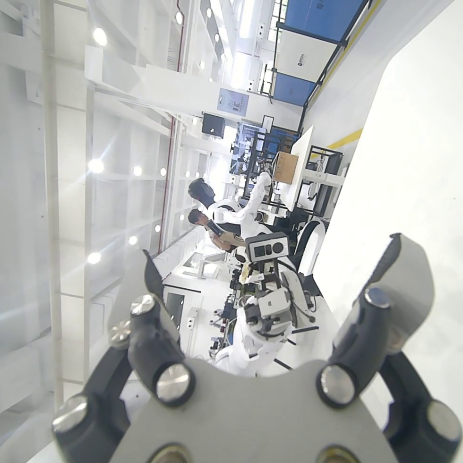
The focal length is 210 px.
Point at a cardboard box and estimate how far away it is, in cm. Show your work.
Location: (285, 161)
Edge pixels: (280, 181), (287, 153)
Span in the image = sqrt((287 - 280)^2 + (181 - 153)^2) = 29 px
Real span ≈ 21.7 cm
Depth = focal length * real span / span in the image = 210 * 21.7 / 29 = 157.1 cm
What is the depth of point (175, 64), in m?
5.092
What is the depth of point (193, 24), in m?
4.815
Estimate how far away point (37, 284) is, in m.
3.038
